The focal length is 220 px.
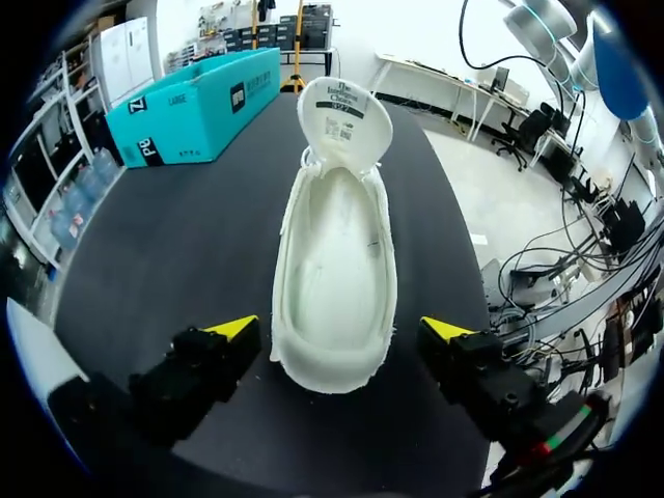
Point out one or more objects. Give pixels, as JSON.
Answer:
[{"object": "shoe", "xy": [334, 281]}]

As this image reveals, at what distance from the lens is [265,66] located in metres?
0.383

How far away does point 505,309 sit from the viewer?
706 mm

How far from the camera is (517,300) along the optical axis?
685mm

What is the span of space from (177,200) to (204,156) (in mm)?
97

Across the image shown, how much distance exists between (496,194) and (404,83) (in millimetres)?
2081

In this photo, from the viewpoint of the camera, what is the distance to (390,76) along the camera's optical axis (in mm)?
2363

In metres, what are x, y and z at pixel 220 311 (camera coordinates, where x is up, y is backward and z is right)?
(-0.067, -0.187, -0.115)

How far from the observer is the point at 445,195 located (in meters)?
0.316

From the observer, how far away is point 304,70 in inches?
89.41

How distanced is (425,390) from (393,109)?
63.2cm

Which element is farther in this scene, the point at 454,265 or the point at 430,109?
the point at 430,109

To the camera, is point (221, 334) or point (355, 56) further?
point (355, 56)

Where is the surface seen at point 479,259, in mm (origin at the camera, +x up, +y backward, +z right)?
(-103, -1200, 929)

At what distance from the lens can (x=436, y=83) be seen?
2.304 metres

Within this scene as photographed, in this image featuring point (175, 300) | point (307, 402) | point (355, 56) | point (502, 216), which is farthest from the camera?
point (355, 56)

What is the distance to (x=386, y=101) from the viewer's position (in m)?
2.687

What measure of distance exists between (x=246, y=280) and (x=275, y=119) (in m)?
0.374
